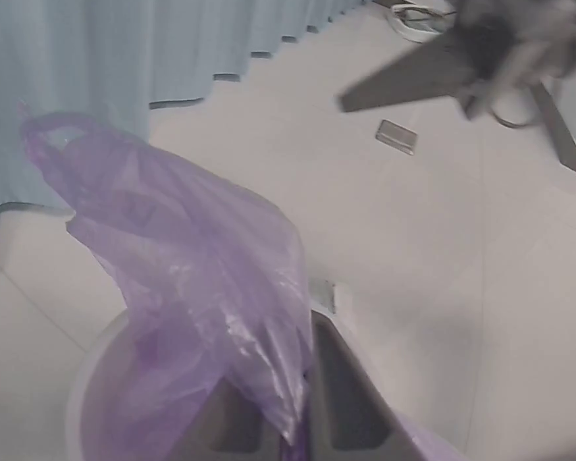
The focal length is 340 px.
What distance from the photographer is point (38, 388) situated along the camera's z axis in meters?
0.385

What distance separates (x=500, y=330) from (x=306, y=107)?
699 millimetres

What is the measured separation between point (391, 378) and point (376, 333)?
0.073 meters

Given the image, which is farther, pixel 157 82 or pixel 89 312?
pixel 157 82

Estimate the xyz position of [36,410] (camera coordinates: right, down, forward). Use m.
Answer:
(-0.313, 0.250, 0.369)

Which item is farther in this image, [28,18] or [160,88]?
[160,88]

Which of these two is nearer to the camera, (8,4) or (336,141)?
(8,4)

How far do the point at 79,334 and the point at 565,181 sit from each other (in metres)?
1.371

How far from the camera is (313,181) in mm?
722

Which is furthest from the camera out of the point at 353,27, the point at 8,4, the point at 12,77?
the point at 353,27

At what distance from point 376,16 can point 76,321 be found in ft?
6.120

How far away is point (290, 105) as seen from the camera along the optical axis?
871 mm

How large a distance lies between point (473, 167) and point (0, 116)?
1054 millimetres

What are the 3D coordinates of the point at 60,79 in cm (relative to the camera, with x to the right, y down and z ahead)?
(-32.2, -19.3, 38.7)

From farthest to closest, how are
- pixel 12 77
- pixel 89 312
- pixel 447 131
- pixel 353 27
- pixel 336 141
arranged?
pixel 353 27
pixel 447 131
pixel 336 141
pixel 89 312
pixel 12 77

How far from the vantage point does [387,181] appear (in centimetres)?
77.3

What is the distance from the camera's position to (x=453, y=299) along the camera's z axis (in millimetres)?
613

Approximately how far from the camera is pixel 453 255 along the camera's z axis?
2.231 ft

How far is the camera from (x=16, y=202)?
516 mm

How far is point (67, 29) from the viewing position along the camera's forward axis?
0.371m

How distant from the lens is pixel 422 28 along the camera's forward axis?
1.450 m

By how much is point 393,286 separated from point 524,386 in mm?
303

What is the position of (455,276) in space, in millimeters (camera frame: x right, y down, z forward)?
(326, 101, 648)
